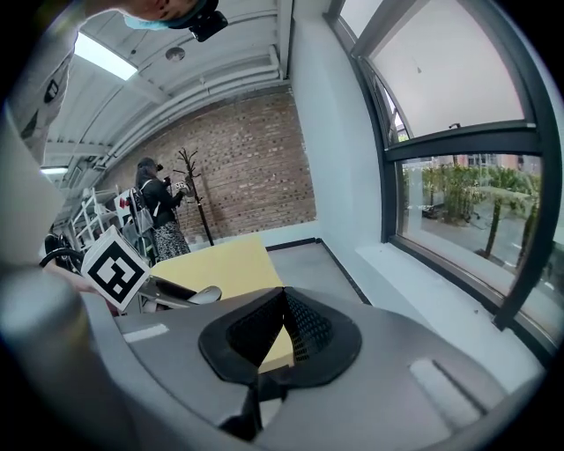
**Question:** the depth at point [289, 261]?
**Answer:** ~1.76 m

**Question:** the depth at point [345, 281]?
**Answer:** ~1.18 m

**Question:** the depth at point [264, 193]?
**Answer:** ~1.91 m

